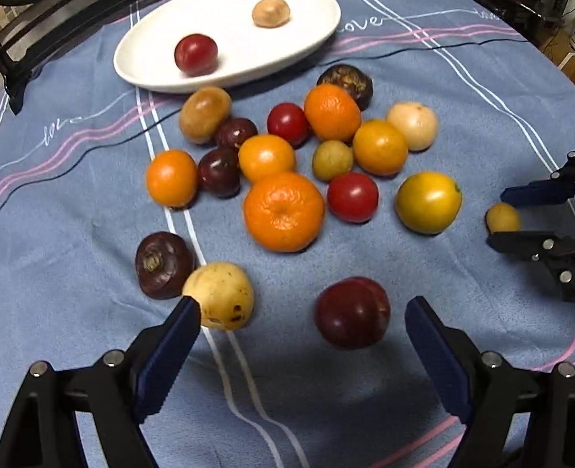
| the small fruit seen at column 503, row 217 depth value (centimeters) | 15.7 |
| the dark purple fruit seen at column 163, row 264 z distance from camera (centimeters) | 16.3 |
| farther from lens, the tan fruit seen at column 271, row 13 or the blue striped cloth seen at column 349, row 394 | tan fruit |
| the point at column 444, row 141 distance to camera (centimeters) | 20.2 |
| the pale yellow fruit seen at column 221, row 295 distance to camera (centimeters) | 14.1 |
